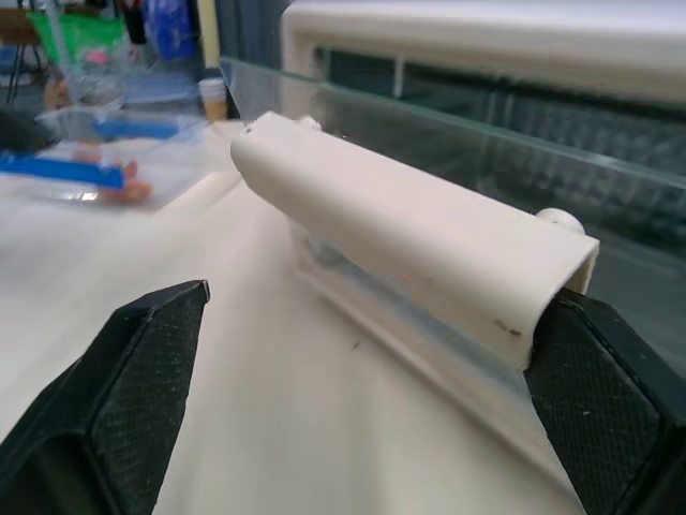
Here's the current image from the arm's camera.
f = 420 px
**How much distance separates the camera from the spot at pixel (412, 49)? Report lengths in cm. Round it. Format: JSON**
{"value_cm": 17}

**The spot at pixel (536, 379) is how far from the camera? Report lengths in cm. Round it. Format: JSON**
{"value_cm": 8}

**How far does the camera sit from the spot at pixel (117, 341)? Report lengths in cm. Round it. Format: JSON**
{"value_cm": 7}

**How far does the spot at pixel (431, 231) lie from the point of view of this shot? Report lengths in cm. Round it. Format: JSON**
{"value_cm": 10}

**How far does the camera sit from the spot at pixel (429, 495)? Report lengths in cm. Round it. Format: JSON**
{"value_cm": 19}

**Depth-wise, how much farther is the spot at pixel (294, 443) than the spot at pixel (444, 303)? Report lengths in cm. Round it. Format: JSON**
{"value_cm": 12}

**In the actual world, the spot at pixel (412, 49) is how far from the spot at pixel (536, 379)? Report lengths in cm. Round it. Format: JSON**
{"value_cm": 13}

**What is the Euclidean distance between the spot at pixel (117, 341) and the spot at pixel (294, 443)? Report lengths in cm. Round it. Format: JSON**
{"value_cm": 17}

